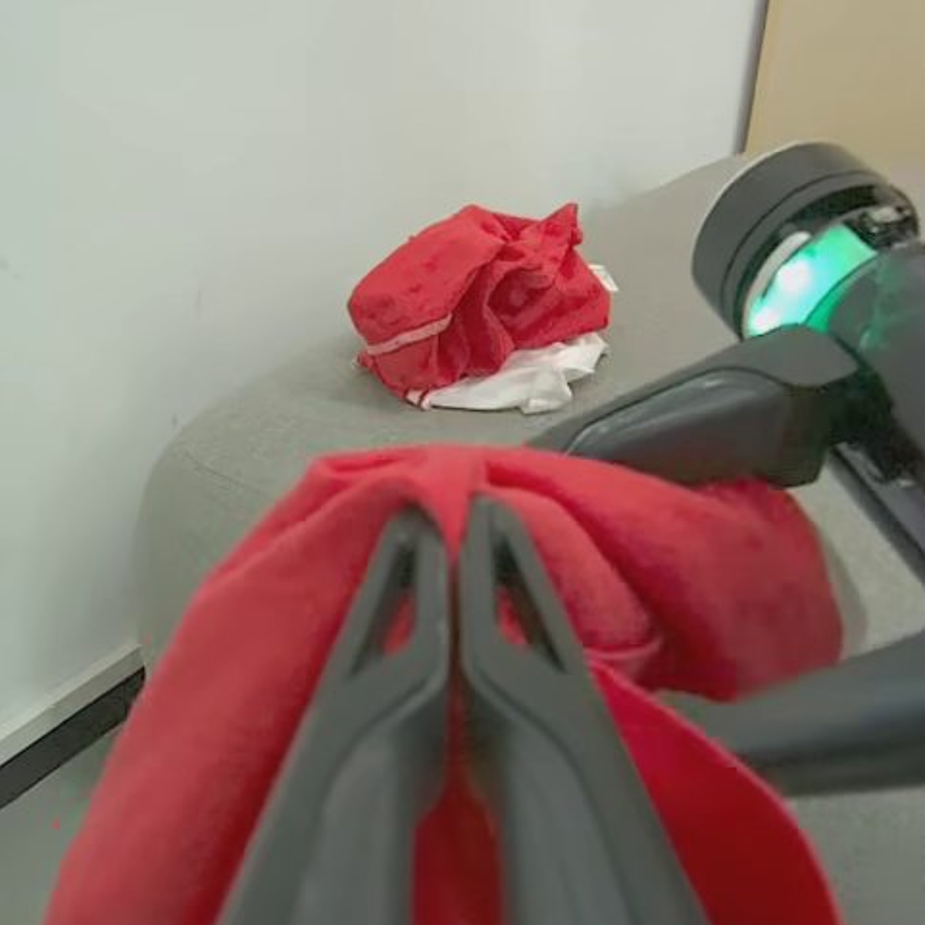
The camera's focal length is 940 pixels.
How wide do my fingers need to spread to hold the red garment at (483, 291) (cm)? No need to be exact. 10 centimeters
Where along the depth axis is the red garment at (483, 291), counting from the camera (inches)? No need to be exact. It's 22 inches away.
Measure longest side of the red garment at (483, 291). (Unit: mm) About 154 millimeters, I think.
